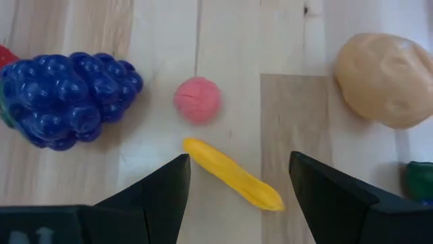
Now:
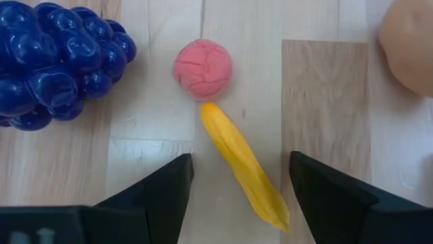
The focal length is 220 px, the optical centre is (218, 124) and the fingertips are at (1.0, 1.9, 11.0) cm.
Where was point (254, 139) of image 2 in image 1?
[239, 154]
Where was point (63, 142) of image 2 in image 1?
[80, 159]
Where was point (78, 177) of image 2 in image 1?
[92, 187]
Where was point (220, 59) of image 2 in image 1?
[212, 93]
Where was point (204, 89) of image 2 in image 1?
[199, 116]
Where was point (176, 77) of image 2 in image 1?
[177, 106]
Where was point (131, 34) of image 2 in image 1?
[139, 71]
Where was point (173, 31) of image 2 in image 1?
[172, 68]
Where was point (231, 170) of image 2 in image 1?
[221, 180]
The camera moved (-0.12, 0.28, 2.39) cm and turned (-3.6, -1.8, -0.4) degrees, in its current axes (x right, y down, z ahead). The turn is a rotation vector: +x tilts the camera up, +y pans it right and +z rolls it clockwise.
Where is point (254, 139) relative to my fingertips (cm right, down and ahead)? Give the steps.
In image 1: (239, 154)
Lens distortion: small
With the camera's turn undone = (239, 154) rotated by (3.6, 1.8, 0.4) degrees = (246, 140)
Disparity in x = 246 - 254 = -8 px, too small to triangulate
Depth ≈ 10.3 cm
Right of the camera = (x - centre x) × depth / focal length = (254 - 218) × 10.3 / 220 = 1.7 cm
Down from the camera = (y - centre y) × depth / focal length = (139 - 124) × 10.3 / 220 = 0.7 cm
Offset = (right, down, depth) - fingertips = (1.7, 0.7, 10.3) - (1.0, 1.9, 11.0) = (0.7, -1.2, -0.7) cm
If I closed now, would that point be between the fingertips? maybe
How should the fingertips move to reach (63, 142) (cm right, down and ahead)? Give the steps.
In image 1: (80, 159)
Lens distortion: small
With the camera's turn undone = (80, 159) rotated by (3.6, 1.8, 0.4) degrees = (90, 144)
Disparity in x = 90 - 63 = 27 px
Pixels from centre = 90 - 218 = -128 px
Depth = (focal length × move right - pixels from centre × move ahead) / disparity = (220 × (-0.12) - (-128) × 2.39) / 27 = (-26.4 - (-305.92)) / 27 = 279.52 / 27 = 10.4 cm
Right of the camera = (x - centre x) × depth / focal length = (63 - 218) × 10.4 / 220 = -7.3 cm
Down from the camera = (y - centre y) × depth / focal length = (142 - 124) × 10.4 / 220 = 0.9 cm
Offset = (right, down, depth) - fingertips = (-7.3, 0.9, 10.4) - (1.0, 1.9, 11.0) = (-8.3, -1.0, -0.6) cm
If I closed now, would that point be between the fingertips? no
